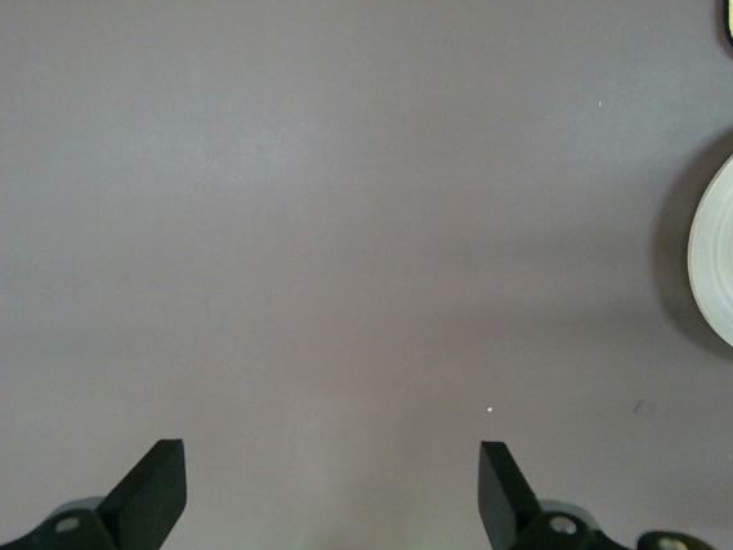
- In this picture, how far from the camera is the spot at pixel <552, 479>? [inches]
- 25.9 in.
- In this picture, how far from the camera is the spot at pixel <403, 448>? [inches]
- 26.0 in.
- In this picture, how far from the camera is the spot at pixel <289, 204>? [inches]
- 24.1 in.
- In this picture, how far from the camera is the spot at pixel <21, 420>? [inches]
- 27.0 in.
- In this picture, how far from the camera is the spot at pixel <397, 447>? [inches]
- 26.1 in.
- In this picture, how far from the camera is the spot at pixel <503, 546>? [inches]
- 4.9 in.
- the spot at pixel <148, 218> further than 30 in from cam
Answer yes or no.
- No.
